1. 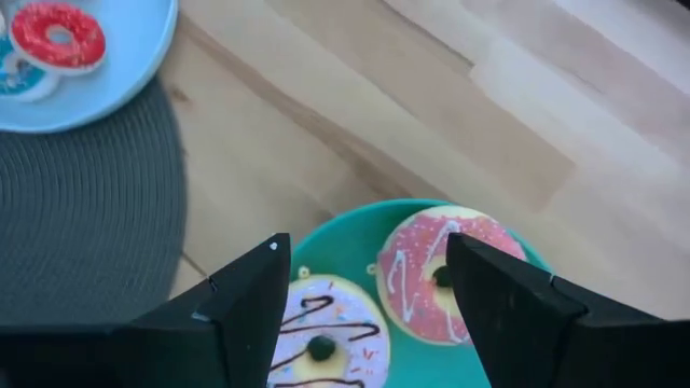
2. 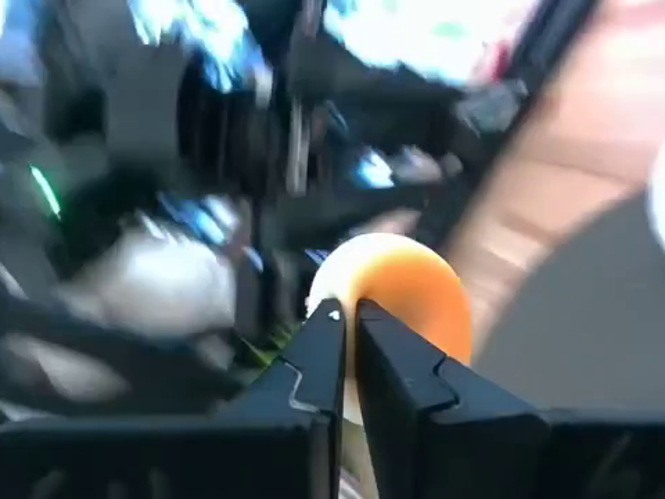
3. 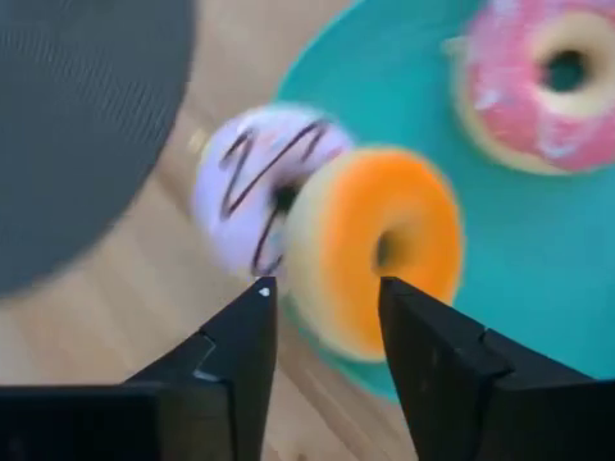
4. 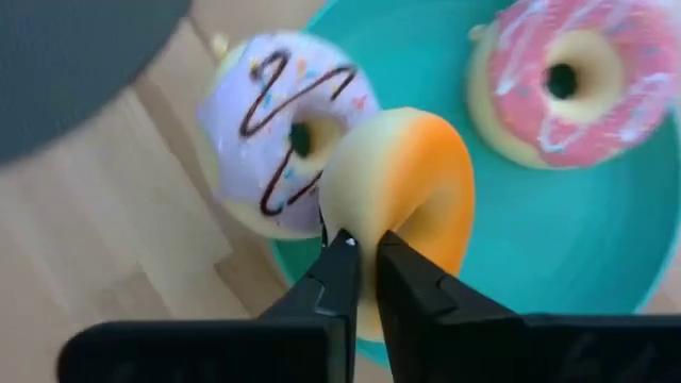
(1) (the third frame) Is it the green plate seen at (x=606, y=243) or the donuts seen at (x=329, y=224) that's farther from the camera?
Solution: The green plate
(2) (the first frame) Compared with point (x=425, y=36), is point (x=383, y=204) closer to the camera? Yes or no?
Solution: Yes
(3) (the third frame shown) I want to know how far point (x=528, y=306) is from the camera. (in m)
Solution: About 0.186m
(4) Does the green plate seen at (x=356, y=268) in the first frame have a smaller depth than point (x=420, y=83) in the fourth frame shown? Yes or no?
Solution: No
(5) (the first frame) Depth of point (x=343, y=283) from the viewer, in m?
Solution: About 0.200m
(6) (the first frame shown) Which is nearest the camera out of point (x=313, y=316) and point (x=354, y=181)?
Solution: Point (x=313, y=316)
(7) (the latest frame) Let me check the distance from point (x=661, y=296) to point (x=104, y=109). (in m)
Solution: About 0.303m
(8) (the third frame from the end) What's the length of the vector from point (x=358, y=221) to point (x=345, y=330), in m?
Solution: About 0.119m
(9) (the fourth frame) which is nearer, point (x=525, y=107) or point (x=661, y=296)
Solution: Point (x=525, y=107)
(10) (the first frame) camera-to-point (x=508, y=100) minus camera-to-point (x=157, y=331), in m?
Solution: About 0.204m
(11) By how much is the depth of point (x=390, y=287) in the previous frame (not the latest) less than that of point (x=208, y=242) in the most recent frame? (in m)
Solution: 0.072m
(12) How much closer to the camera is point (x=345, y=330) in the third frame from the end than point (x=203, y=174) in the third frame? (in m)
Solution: 0.074m
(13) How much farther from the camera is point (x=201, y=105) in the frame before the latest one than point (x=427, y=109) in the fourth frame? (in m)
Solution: 0.059m
